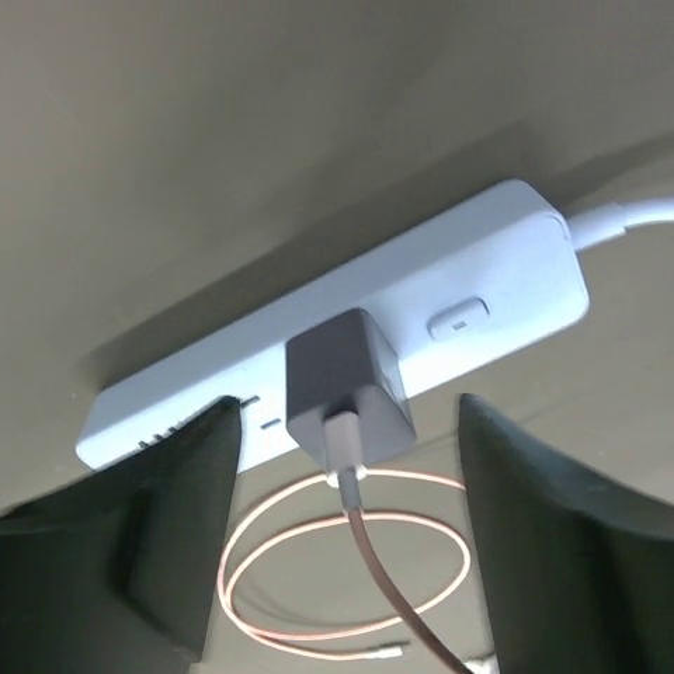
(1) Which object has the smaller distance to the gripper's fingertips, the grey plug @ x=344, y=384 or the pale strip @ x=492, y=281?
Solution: the grey plug
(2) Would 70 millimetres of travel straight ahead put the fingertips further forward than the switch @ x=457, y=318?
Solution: yes
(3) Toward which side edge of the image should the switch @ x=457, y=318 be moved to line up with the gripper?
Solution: left
